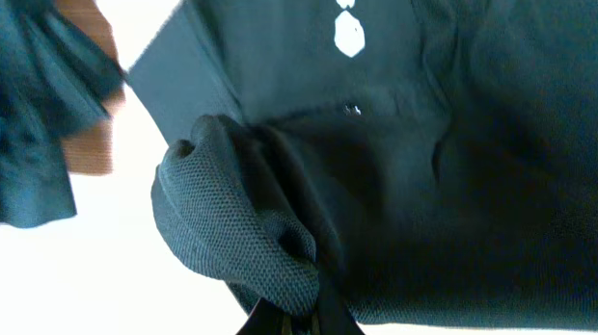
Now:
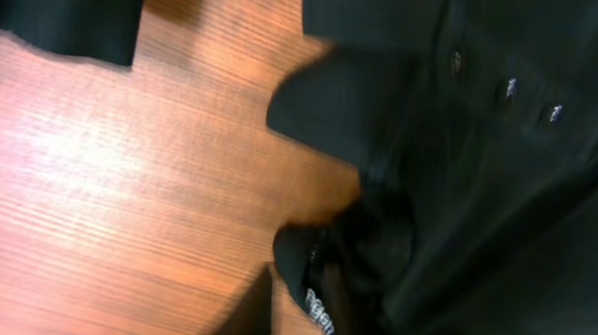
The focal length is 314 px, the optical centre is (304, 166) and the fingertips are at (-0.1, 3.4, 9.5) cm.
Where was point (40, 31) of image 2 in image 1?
[25, 220]
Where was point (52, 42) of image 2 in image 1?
[31, 222]
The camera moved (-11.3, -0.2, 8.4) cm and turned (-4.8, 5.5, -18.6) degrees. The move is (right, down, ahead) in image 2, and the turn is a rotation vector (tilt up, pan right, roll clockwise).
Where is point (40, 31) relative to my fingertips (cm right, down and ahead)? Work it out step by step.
Match in image 1: (25, 220)
Lens distortion: too large to triangulate
Estimated depth ≈ 9.9 cm
Right of the camera = (x − centre x) × depth / focal length = (40 − 304) × 9.9 / 314 = -8.3 cm
Down from the camera = (y − centre y) × depth / focal length = (31 − 166) × 9.9 / 314 = -4.3 cm
Offset = (right, down, depth) − fingertips = (-8.3, -4.3, 9.9) − (-0.1, 3.4, 9.5) = (-8.2, -7.7, 0.4) cm
If I closed now, would that point be between the fingertips? no
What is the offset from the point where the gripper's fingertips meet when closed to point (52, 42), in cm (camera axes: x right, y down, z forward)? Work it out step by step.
Match in image 1: (31, 222)
Lens distortion: too large to triangulate
Estimated depth ≈ 10.1 cm
Right of the camera = (x − centre x) × depth / focal length = (52 − 304) × 10.1 / 314 = -8.1 cm
Down from the camera = (y − centre y) × depth / focal length = (42 − 166) × 10.1 / 314 = -4.0 cm
Offset = (right, down, depth) − fingertips = (-8.1, -4.0, 10.1) − (-0.1, 3.4, 9.5) = (-8.0, -7.4, 0.6) cm
If I closed now, would that point be between the fingertips? no
